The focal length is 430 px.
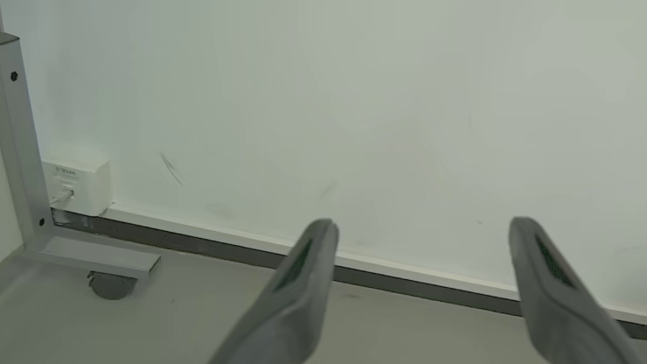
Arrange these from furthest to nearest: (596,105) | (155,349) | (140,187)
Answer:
1. (140,187)
2. (155,349)
3. (596,105)

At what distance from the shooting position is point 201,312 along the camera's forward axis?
744mm

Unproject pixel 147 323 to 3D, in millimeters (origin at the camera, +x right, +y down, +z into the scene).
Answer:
(-268, 220, 717)

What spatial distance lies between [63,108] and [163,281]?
320mm

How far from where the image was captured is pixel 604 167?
0.628 m

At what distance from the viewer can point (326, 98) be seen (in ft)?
2.209

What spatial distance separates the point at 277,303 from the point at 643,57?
0.691 m

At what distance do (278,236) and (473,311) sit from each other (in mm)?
408

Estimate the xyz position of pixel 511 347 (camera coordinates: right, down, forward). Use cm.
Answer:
(34.6, 31.1, 73.3)

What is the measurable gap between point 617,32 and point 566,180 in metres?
0.241

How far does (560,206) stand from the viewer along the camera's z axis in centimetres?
67.7

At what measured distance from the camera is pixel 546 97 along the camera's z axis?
601mm

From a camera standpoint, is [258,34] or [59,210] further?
[59,210]

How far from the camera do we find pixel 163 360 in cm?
66.3

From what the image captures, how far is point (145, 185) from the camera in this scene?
81.2 cm

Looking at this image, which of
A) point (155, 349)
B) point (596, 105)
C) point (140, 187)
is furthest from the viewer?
point (140, 187)

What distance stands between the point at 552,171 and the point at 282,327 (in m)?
0.691

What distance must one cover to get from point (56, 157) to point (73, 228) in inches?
6.21

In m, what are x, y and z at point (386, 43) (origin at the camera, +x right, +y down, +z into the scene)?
(0.091, -0.200, 0.618)

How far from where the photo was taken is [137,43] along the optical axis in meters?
0.694

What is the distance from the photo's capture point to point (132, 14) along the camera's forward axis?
2.215 ft

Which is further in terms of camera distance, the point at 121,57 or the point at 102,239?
the point at 102,239

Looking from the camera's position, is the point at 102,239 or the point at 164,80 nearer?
the point at 164,80
